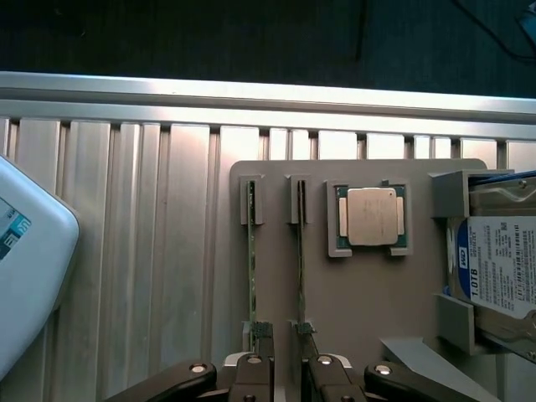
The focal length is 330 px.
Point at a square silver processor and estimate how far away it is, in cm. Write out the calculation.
Pixel: (371, 207)
Opposite edges: (371, 188), (373, 244)
Apparent size = √((373 − 371)² + (244 − 188)²) = 56 px
True size ≈ 4.2 cm
Distance = focal length × true size ÷ apparent size = 330 × 4.2 ÷ 56 = 24.8 cm
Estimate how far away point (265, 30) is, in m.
1.13
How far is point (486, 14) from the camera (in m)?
1.20
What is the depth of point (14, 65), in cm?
106.5
